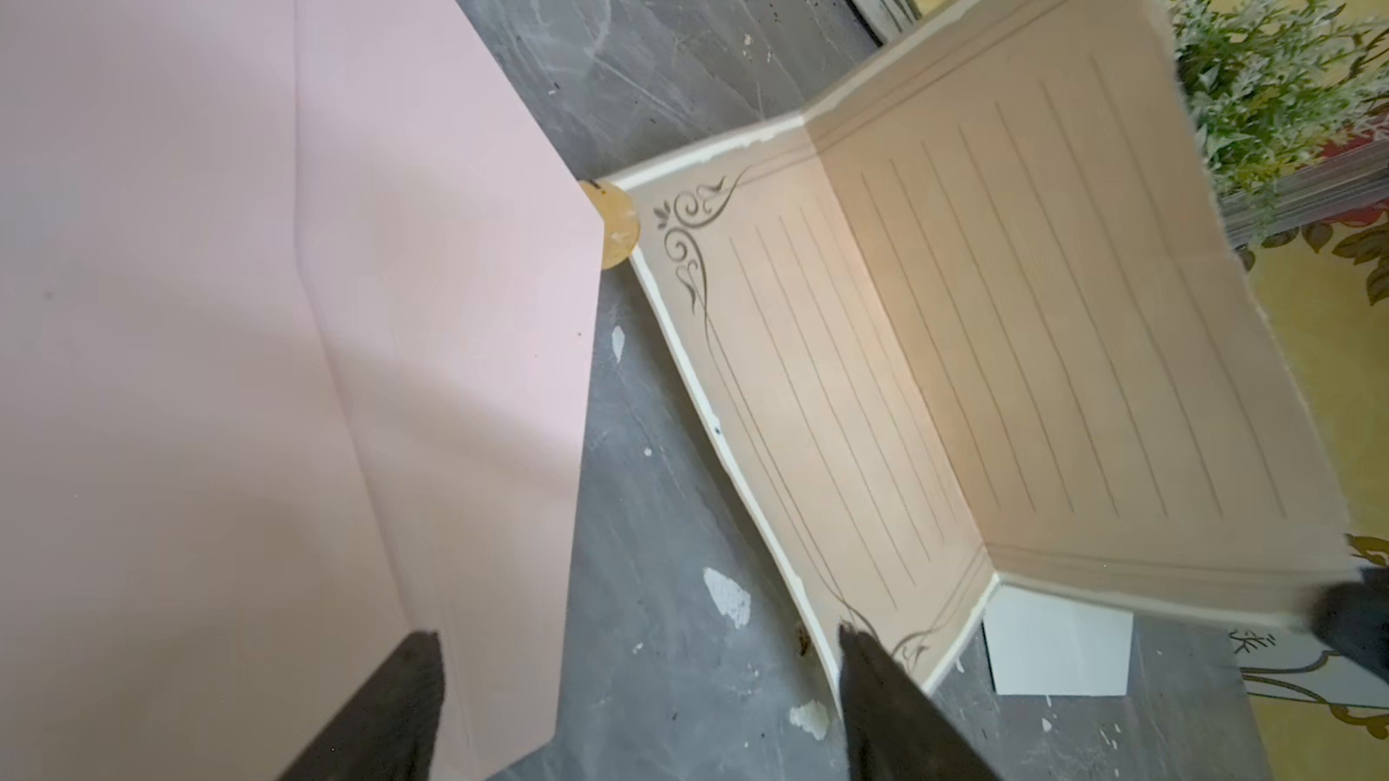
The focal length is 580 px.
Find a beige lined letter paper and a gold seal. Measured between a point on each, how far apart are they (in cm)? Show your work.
Beige lined letter paper: pixel (965, 336), depth ~ 23.6 cm
Gold seal: pixel (614, 228), depth ~ 15.8 cm
Gap across the image ~ 14.3 cm
Depth gap = 23.6 - 15.8 = 7.8 cm
Straight-line distance = sqrt(gap across the image**2 + depth gap**2) = sqrt(14.3**2 + 7.8**2) = 16.3 cm
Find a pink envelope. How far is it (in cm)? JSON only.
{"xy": [154, 237], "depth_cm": 11.5}
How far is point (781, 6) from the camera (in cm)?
34.8
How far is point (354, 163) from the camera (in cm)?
14.6
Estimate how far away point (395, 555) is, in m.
0.12
